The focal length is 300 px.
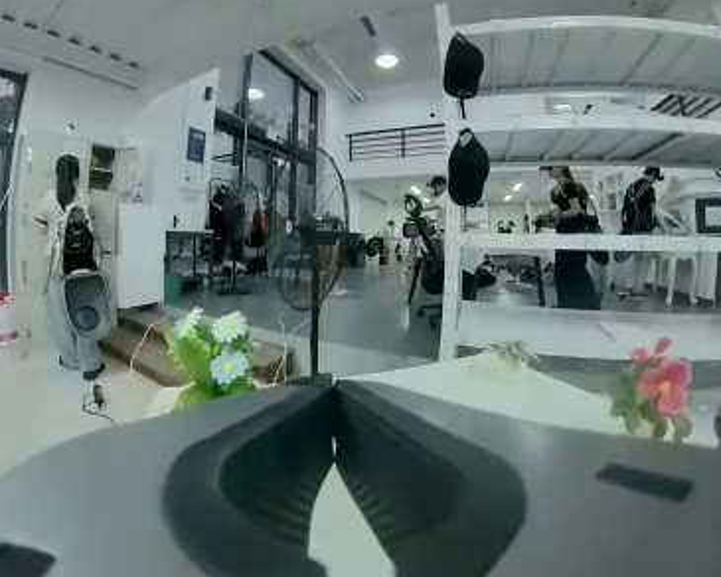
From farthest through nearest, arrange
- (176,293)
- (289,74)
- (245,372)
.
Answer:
1. (289,74)
2. (176,293)
3. (245,372)

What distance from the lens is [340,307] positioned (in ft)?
9.887

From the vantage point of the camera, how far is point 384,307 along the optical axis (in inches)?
121.94

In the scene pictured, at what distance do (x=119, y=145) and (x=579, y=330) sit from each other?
358.3cm

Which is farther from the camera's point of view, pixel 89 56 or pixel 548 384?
pixel 89 56

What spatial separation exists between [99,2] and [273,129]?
3.995 m

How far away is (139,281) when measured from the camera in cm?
245.6

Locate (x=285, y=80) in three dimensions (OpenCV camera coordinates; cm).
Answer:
(-153.4, -435.8, 518.8)

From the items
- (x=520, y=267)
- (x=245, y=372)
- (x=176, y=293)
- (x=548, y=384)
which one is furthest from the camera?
(x=520, y=267)

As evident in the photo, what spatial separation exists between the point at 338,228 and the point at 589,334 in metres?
1.187

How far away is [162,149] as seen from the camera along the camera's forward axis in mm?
2812

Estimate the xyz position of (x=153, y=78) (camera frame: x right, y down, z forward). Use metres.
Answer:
(-2.228, -2.215, 2.266)

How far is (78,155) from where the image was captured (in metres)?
1.717

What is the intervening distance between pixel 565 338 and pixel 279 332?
5.832ft

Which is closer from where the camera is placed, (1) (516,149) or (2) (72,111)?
(1) (516,149)

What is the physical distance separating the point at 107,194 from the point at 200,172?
4.895 feet

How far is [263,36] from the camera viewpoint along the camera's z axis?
5.817 ft

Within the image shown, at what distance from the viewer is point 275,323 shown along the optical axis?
2.425 m

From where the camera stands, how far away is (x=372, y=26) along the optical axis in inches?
164.06

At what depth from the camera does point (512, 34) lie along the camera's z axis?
878 mm

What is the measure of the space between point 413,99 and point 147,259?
6209 millimetres

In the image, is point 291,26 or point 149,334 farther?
point 149,334

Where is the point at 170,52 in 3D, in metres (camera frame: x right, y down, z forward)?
(-1.877, -2.310, 2.047)
